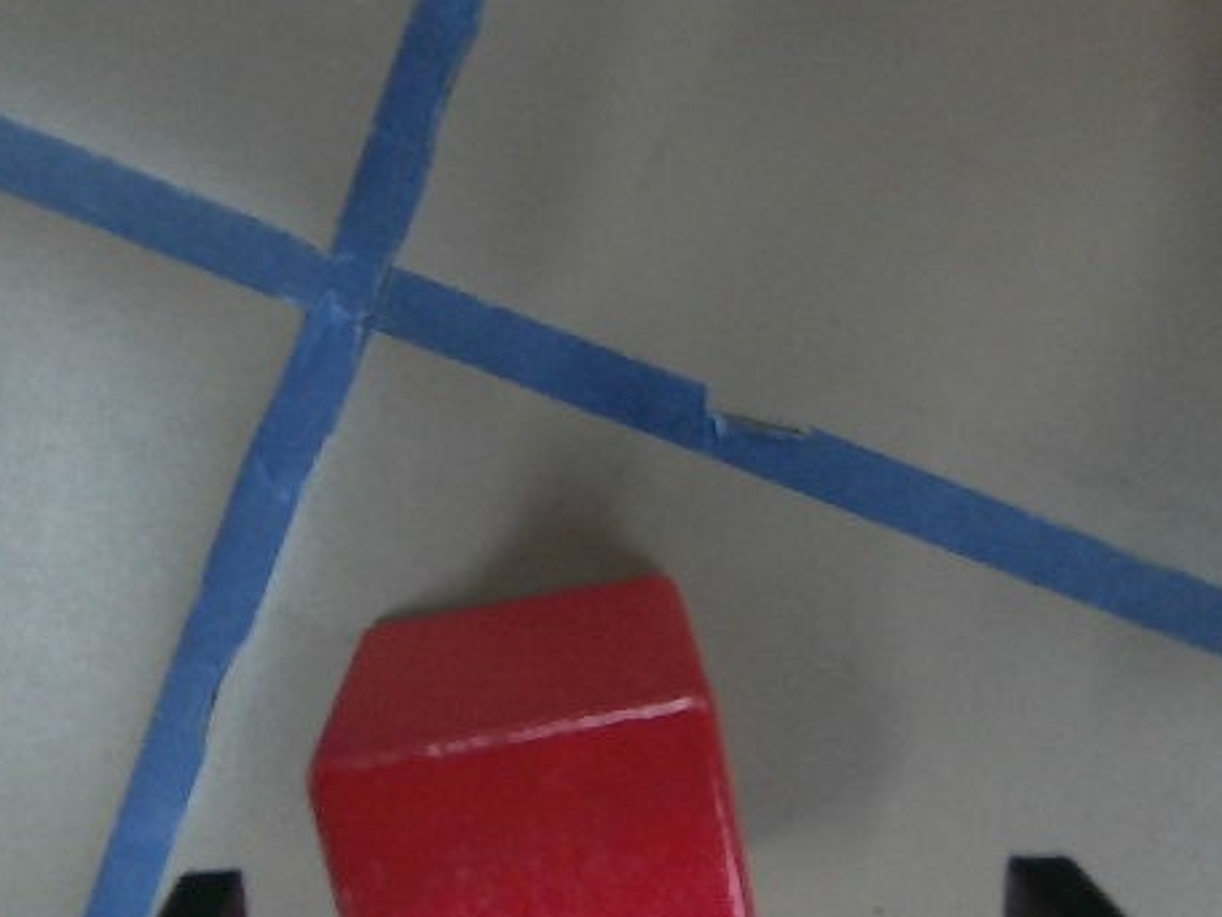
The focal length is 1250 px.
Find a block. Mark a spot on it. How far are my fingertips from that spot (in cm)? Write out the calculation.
Where the fingertips would meet: pixel (617, 891), depth ≈ 16.0 cm
Block: pixel (542, 862), depth ≈ 14.6 cm
Ahead = object depth - fingertip depth = 14.6 - 16.0 = -1.4 cm
Right of the fingertips ≈ -1.0 cm
Down from the fingertips ≈ -0.8 cm
Distance = √(ahead² + right² + down²) = √((-1.4)² + (-1.0)² + (-0.8)²) = 1.9 cm
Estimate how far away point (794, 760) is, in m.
0.195
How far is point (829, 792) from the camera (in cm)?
19.6
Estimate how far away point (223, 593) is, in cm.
19.2
